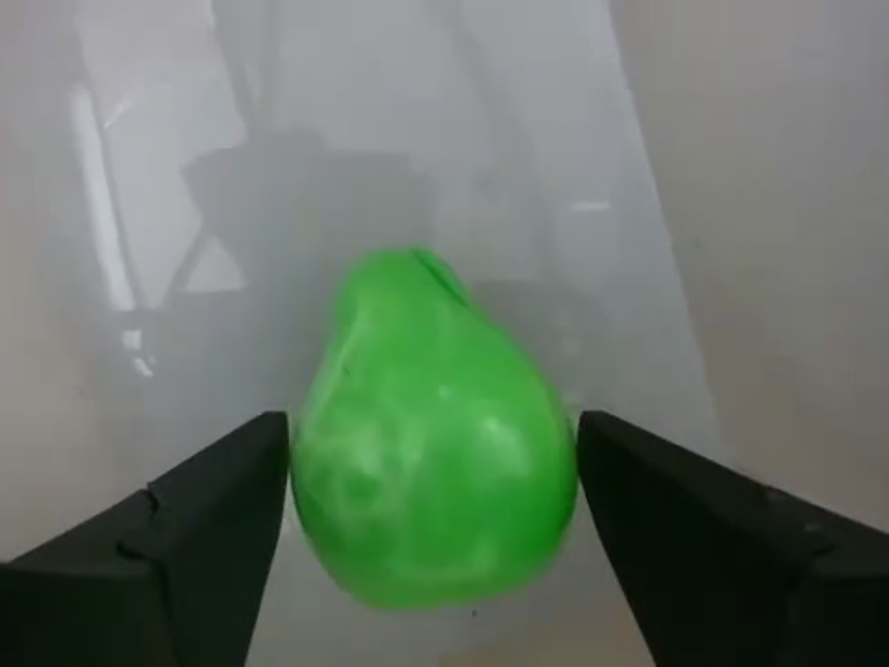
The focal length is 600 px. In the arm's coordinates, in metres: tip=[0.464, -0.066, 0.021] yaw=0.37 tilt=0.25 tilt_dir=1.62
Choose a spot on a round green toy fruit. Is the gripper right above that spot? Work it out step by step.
Round green toy fruit: pixel (426, 453)
Spot straight below the gripper: (439, 443)
Offset right in the picture ~ -0.006 m
Offset up in the picture ~ 0.007 m
Picture right, in the arm's axes = (cos(yaw), sin(yaw)) = (cos(0.37), sin(0.37)) = (0.932, 0.362)
Picture up, in the arm's axes = (-sin(yaw), cos(yaw)) = (-0.362, 0.932)
Move = offset right * picture right + offset up * picture up = -0.006 * (0.932, 0.362) + 0.007 * (-0.362, 0.932) = (-0.008, 0.004) m
Target = tip + move = (0.464, -0.066) + (-0.008, 0.004) = (0.456, -0.062) m
Distance to move = sqrt((-0.008)**2 + 0.004**2) = 0.009 m
Lined up (within 0.02 m)? 0.009 < 0.02, so yes
